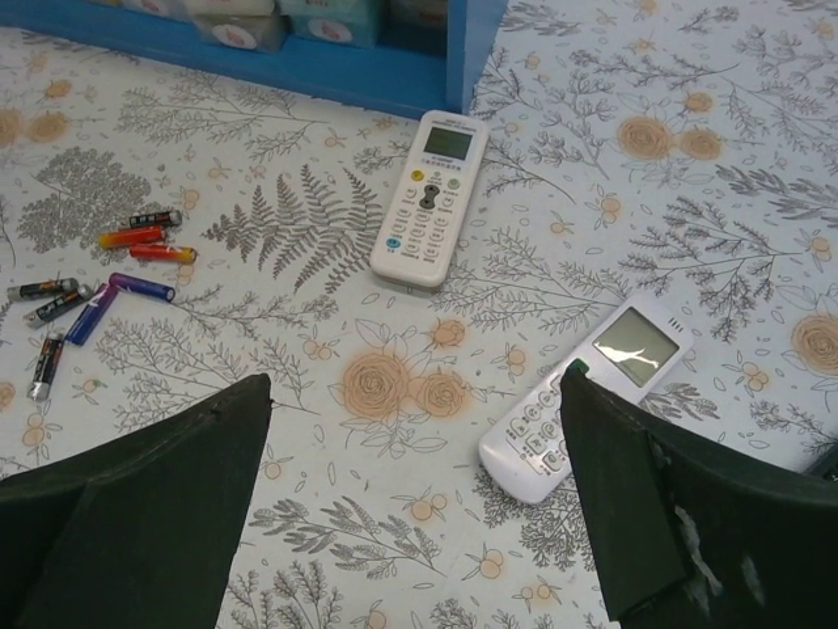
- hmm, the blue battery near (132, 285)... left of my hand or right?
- Left.
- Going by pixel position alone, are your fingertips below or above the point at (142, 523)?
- Above.
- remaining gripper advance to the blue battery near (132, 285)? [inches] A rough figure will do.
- 6 inches.
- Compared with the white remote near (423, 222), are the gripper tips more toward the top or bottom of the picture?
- Bottom.
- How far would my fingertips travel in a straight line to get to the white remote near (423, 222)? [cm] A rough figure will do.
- 20 centimetres.
